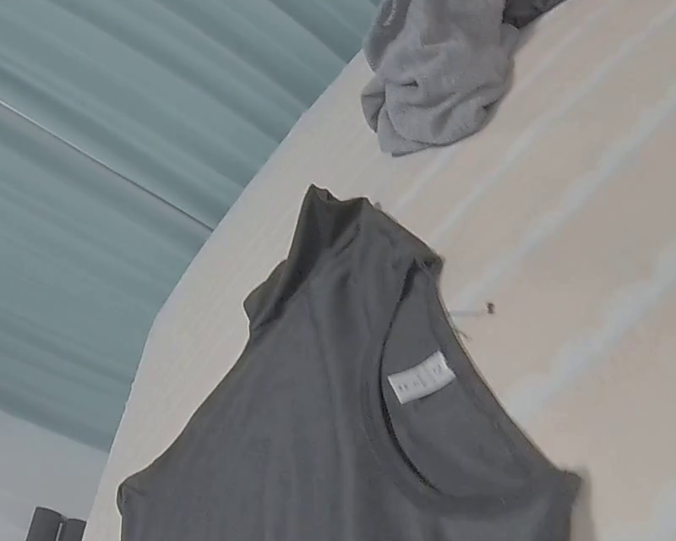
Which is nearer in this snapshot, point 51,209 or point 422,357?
point 422,357

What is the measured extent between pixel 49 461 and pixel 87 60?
2041 mm

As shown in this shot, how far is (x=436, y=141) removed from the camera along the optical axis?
1.166ft

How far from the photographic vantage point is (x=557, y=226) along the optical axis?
209mm

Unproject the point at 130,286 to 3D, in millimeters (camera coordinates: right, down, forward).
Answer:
(-896, 39, 1847)

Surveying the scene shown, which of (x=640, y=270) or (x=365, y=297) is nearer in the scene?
(x=640, y=270)

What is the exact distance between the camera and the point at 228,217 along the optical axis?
130.3 centimetres

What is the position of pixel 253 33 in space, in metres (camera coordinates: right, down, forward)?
(-0.284, -0.791, 1.434)

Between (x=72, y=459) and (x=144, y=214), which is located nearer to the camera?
(x=144, y=214)

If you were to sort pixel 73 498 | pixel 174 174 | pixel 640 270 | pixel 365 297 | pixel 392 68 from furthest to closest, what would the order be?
pixel 73 498
pixel 174 174
pixel 392 68
pixel 365 297
pixel 640 270

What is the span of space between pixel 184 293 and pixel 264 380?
0.905 metres

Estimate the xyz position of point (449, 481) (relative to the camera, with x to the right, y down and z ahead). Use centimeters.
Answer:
(4.7, 8.8, 16.6)

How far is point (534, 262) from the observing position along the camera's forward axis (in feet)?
0.681

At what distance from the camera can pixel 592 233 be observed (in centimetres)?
18.7

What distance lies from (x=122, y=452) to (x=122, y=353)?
4.218ft

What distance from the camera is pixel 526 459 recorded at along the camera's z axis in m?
0.144

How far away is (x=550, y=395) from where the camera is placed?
0.155 m

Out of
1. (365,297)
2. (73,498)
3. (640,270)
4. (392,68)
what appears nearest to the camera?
(640,270)

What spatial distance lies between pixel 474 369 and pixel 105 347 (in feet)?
7.139

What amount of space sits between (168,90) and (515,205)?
5.064ft

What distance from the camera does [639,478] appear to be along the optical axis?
108 millimetres

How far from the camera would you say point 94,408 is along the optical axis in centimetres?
219.7

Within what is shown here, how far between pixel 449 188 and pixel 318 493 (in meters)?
0.227
